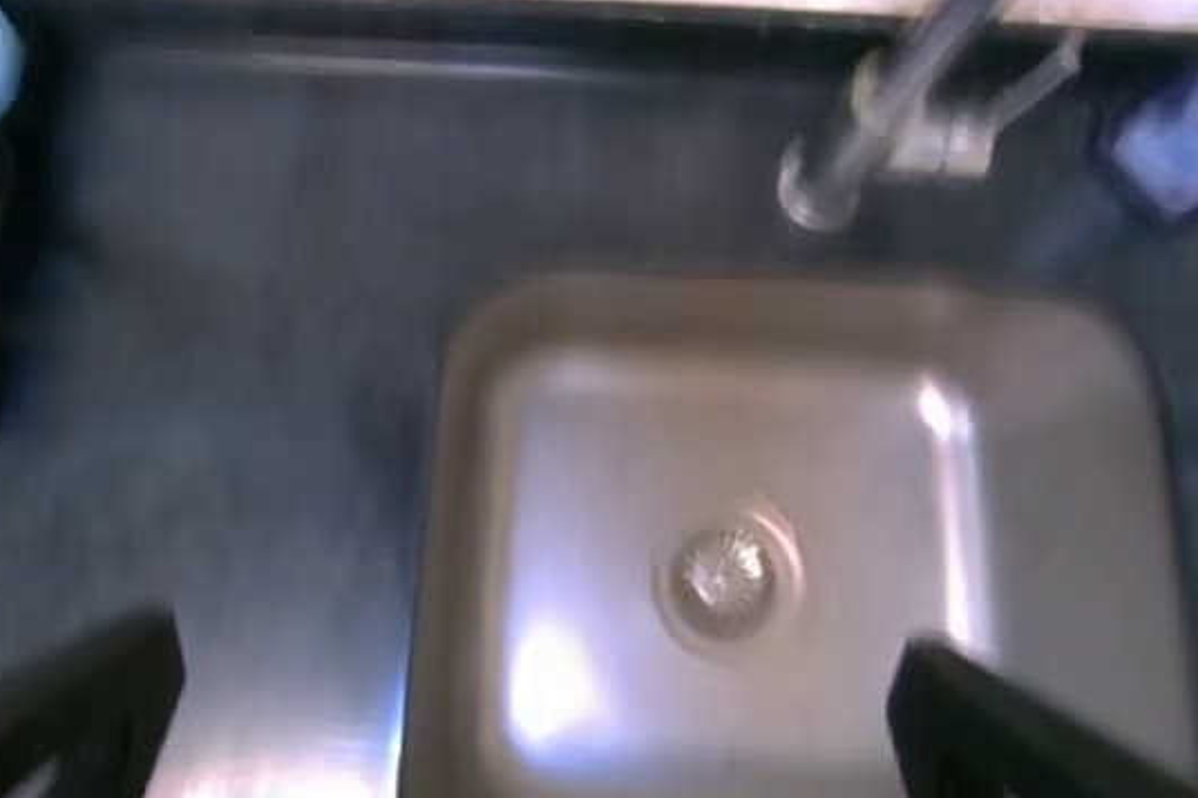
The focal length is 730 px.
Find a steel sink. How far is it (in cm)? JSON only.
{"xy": [832, 441], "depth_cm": 41.4}
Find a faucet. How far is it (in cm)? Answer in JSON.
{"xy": [875, 128], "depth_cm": 34.5}
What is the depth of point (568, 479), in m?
0.411
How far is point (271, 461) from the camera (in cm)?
40.2
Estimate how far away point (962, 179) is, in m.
0.435
